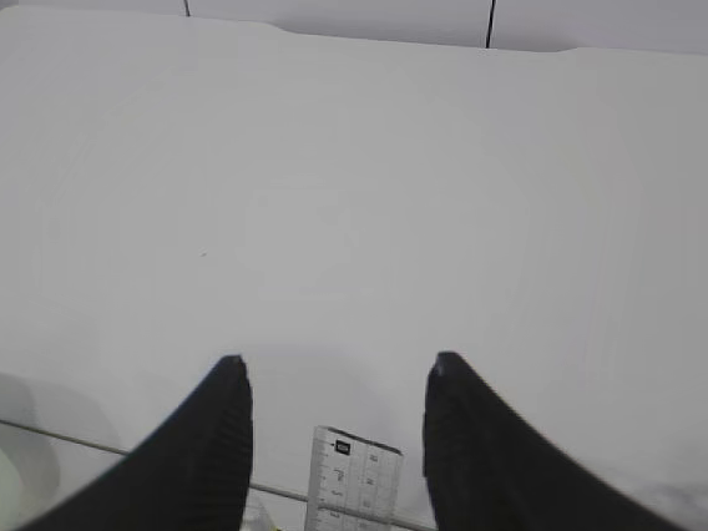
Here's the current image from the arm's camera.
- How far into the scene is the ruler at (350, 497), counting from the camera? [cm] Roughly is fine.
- 22 centimetres
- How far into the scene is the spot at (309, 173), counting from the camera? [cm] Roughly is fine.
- 57 centimetres
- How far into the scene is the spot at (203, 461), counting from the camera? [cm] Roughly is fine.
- 8 centimetres
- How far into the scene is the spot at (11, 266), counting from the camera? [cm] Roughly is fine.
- 49 centimetres
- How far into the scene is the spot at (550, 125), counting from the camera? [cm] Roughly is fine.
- 61 centimetres
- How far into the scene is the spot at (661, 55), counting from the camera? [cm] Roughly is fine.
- 71 centimetres
